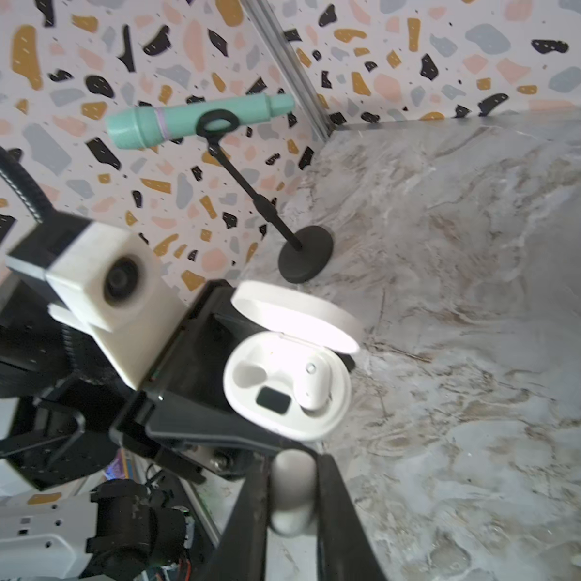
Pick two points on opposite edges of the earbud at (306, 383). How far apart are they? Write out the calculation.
Physical size ≈ 1.6 cm
Edge pixels: (293, 383), (330, 383)
Size in the image = 330 − 293 = 37 px
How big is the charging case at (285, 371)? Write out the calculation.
Physical size ≈ 5.5 cm
Edge pixels: (274, 432), (301, 293)
Size in the image = √((301 − 274)² + (432 − 293)²) = 142 px
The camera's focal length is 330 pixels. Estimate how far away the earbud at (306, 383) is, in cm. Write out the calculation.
Depth = focal length × physical size ÷ size in the image = 330 × 1.6 ÷ 37 = 14.3 cm
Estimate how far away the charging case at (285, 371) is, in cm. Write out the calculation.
Depth = focal length × physical size ÷ size in the image = 330 × 5.5 ÷ 142 = 12.8 cm
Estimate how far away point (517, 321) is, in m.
0.366
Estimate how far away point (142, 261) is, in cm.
14.0
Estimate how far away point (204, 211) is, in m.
0.699
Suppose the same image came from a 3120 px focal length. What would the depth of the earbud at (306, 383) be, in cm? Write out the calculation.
Depth = focal length × physical size ÷ size in the image = 3120 × 1.6 ÷ 37 = 134.9 cm
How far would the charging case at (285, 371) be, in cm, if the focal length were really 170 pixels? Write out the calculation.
Depth = focal length × physical size ÷ size in the image = 170 × 5.5 ÷ 142 = 6.6 cm
